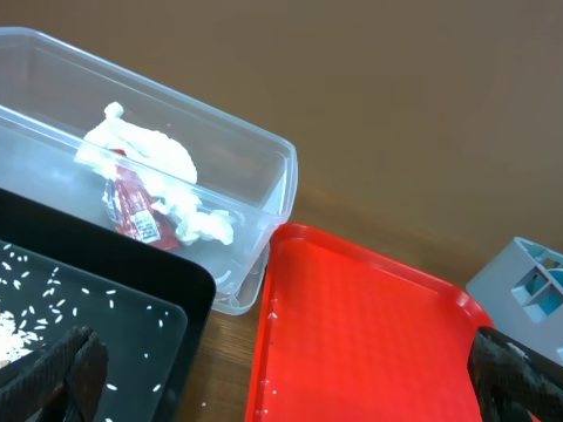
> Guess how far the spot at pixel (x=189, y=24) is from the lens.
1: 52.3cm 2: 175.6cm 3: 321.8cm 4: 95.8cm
1
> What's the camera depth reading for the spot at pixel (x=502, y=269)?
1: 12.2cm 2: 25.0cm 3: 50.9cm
3
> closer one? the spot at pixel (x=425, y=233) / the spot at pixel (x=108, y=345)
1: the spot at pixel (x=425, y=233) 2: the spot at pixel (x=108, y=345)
2
